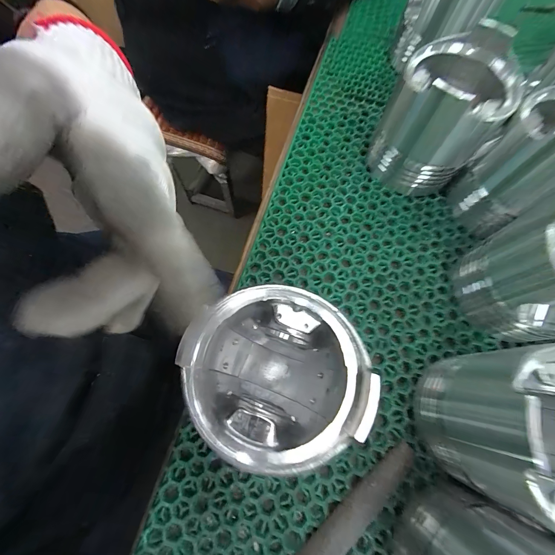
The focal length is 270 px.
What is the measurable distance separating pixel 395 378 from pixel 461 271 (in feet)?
0.366

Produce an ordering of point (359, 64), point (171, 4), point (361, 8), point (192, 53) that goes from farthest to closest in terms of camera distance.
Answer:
point (192, 53)
point (171, 4)
point (361, 8)
point (359, 64)

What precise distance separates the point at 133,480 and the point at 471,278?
41.2cm

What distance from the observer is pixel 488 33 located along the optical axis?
20.1 cm

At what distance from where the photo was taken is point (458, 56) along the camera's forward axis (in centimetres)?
21.6

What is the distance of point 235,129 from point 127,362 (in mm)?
514

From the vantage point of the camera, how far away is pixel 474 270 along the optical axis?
0.743 feet

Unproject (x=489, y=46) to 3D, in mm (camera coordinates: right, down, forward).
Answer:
(160, -174, 206)

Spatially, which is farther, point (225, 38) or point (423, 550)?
point (225, 38)

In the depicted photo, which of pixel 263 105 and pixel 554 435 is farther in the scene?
pixel 263 105

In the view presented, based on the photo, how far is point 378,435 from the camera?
0.193 meters

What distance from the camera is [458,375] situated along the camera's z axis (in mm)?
180

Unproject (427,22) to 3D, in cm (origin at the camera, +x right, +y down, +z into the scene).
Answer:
(15.3, -25.9, 27.8)

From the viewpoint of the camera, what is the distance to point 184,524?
6.82 inches

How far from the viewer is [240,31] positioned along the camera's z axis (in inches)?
16.76

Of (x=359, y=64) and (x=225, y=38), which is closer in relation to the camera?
(x=359, y=64)

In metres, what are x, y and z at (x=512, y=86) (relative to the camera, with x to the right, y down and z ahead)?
(0.168, -0.137, 0.196)

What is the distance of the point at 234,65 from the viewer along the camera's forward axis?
475mm

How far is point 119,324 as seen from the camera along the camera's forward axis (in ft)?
0.504

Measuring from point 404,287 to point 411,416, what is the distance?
9.9 cm

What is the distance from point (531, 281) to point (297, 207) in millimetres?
181

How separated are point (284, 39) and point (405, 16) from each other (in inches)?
7.80

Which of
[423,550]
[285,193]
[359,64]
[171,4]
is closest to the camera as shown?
[423,550]
